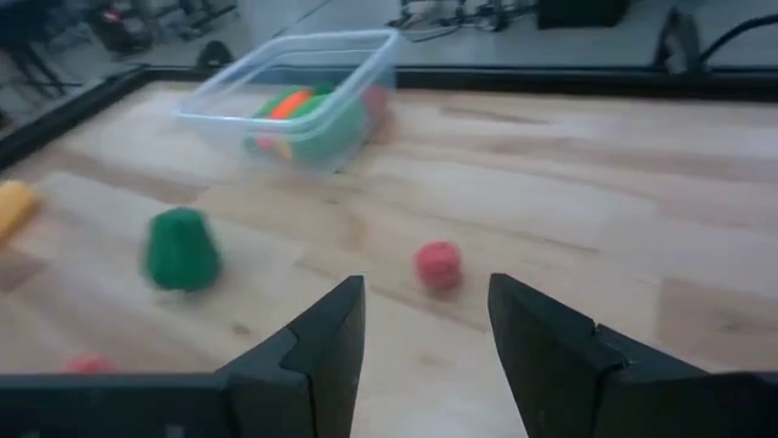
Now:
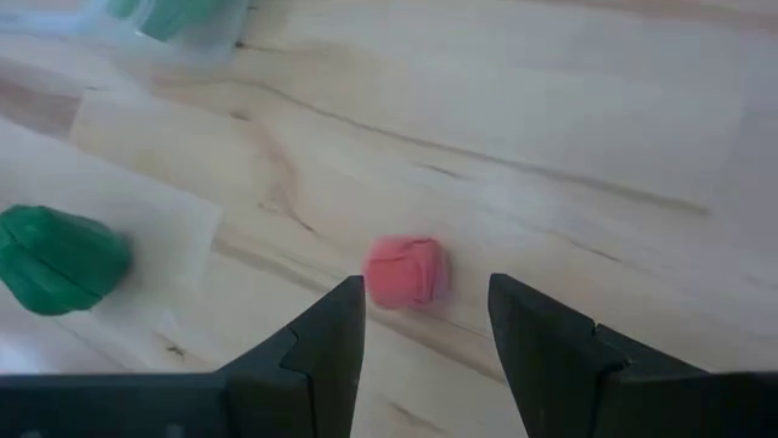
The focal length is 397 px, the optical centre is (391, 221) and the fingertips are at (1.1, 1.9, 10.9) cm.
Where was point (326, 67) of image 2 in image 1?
[393, 185]
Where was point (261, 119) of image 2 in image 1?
[346, 204]
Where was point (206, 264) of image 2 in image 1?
[286, 274]
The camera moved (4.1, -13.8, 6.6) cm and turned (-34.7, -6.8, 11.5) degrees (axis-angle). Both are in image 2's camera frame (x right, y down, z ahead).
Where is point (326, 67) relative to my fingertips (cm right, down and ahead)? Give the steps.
In image 1: (393, 185)
Lens distortion: small
With the camera's turn undone = (393, 185) rotated by (34.7, 6.8, -11.5) degrees = (410, -116)
Disparity in y = -116 - 67 = -183 px
Pixels from centre = -116 - 221 = -337 px
Depth = (focal length * move down - pixels from centre * move ahead) / disparity = (397 * (-13.8) - (-337) * 6.6) / (-183) = (-5478.6 - (-2224.2)) / (-183) = -3254.4 / (-183) = 17.8 cm
Right of the camera = (x - centre x) * depth / focal length = (326 - 391) * 17.8 / 397 = -2.9 cm
Down from the camera = (y - centre y) * depth / focal length = (67 - 221) * 17.8 / 397 = -6.9 cm
Offset = (right, down, depth) - fingertips = (-2.9, -6.9, 17.8) - (1.1, 1.9, 10.9) = (-4.0, -8.8, 6.9) cm
Between the fingers? no
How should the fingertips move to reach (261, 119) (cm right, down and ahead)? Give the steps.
In image 1: (346, 204)
Lens distortion: small
With the camera's turn undone = (346, 204) rotated by (34.7, 6.8, -11.5) degrees = (358, -69)
Disparity in y = -69 - 119 = -188 px
Pixels from centre = -69 - 221 = -290 px
Depth = (focal length * move down - pixels from centre * move ahead) / disparity = (397 * (-13.8) - (-290) * 6.6) / (-188) = (-5478.6 - (-1914)) / (-188) = -3564.6 / (-188) = 19.0 cm
Right of the camera = (x - centre x) * depth / focal length = (261 - 391) * 19.0 / 397 = -6.2 cm
Down from the camera = (y - centre y) * depth / focal length = (119 - 221) * 19.0 / 397 = -4.9 cm
Offset = (right, down, depth) - fingertips = (-6.2, -4.9, 19.0) - (1.1, 1.9, 10.9) = (-7.3, -6.8, 8.1) cm
Between the fingers? no
